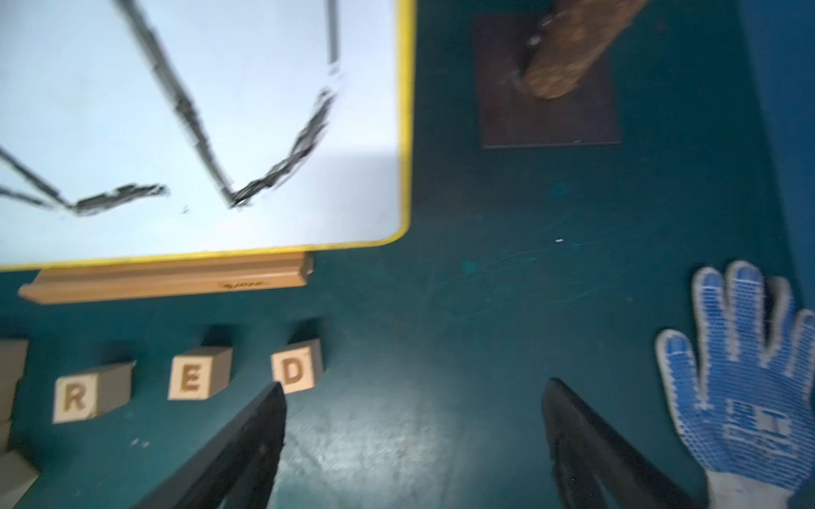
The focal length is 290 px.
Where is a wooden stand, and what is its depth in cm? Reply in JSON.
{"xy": [261, 271], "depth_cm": 21.2}
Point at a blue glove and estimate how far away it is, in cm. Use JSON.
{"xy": [740, 409], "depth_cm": 26.6}
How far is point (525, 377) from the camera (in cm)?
26.4
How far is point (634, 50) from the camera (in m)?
0.315
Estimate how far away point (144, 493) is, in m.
0.241
